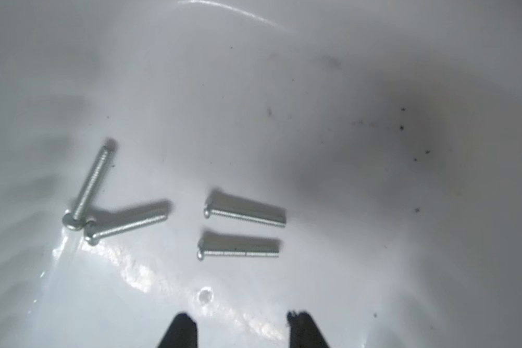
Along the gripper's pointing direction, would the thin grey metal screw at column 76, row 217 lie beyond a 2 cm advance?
Yes
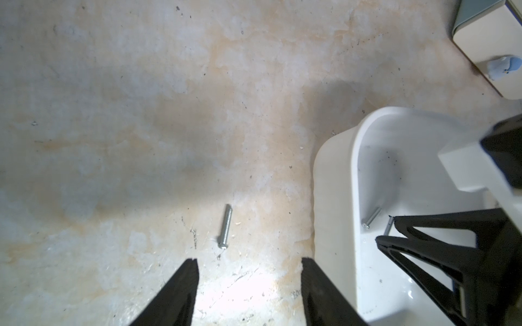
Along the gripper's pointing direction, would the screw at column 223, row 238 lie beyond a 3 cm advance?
Yes
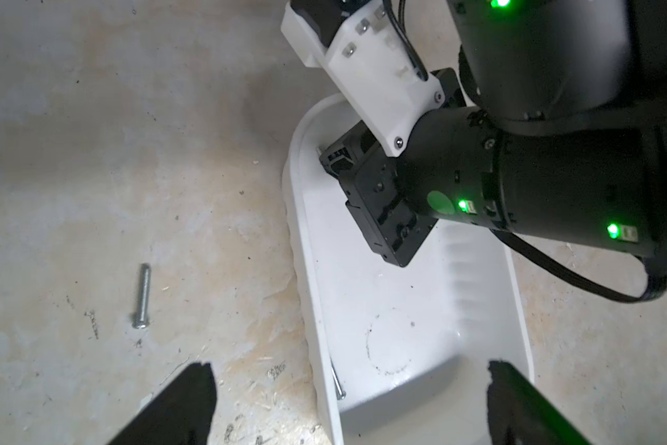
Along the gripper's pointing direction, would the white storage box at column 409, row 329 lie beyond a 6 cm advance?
Yes
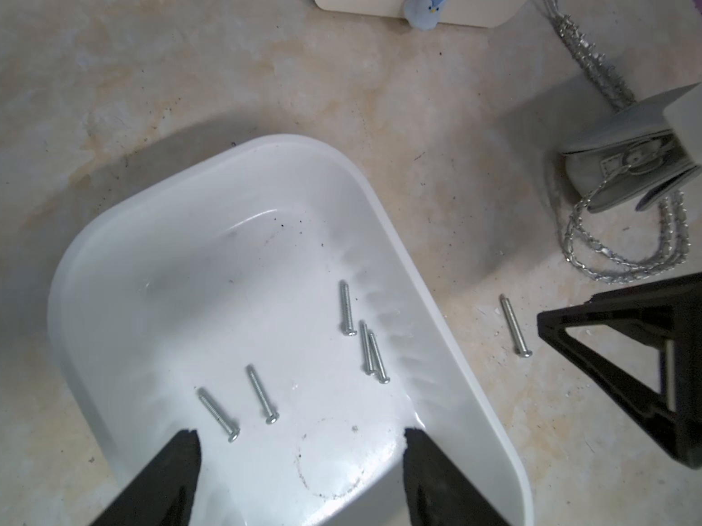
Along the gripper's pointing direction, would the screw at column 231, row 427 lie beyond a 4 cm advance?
Yes
